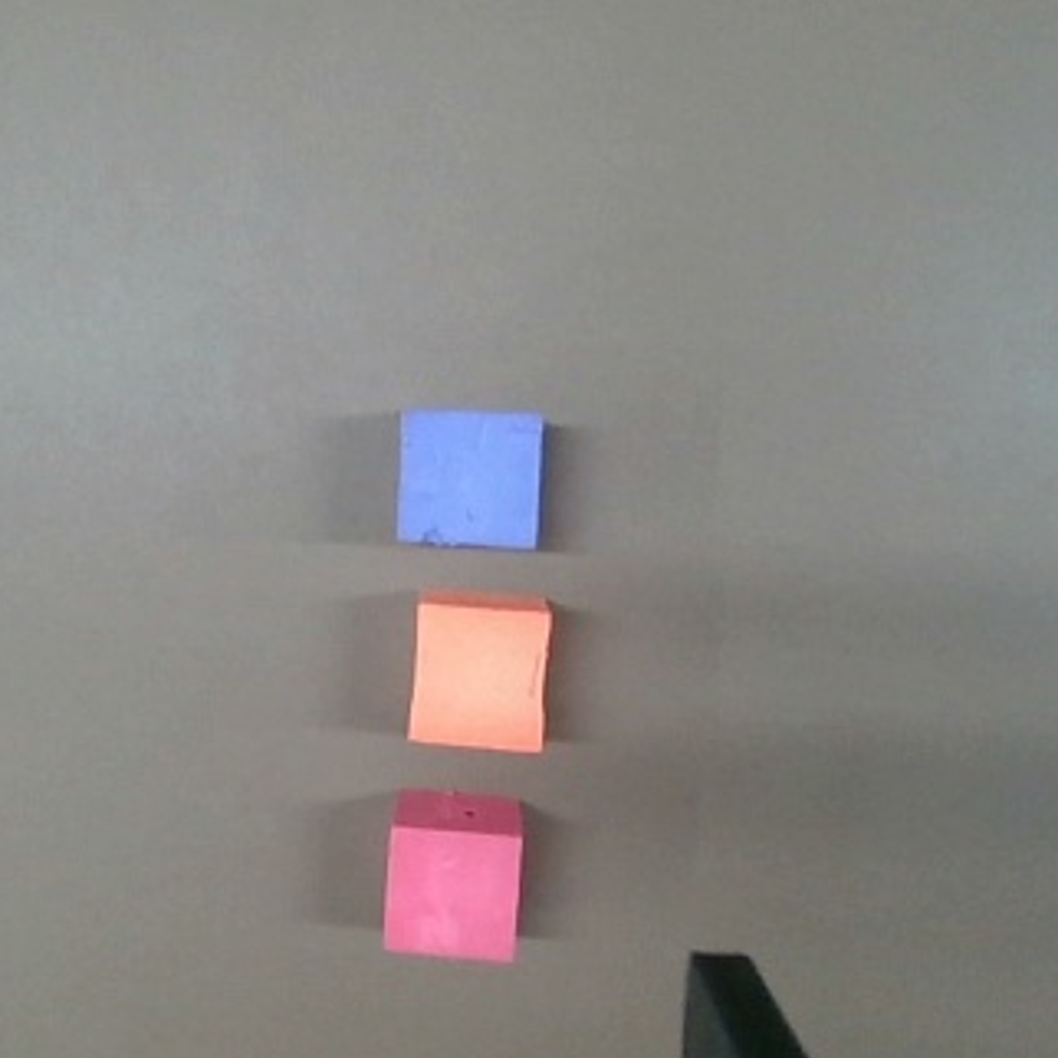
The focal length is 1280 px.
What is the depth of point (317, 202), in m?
0.614
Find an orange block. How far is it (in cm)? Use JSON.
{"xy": [481, 675], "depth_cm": 57.1}
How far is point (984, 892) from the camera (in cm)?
62.0
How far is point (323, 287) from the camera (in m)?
0.617
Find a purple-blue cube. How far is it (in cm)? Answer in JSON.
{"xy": [464, 478], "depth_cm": 56.1}
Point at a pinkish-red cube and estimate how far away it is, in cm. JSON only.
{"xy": [455, 878], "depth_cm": 57.8}
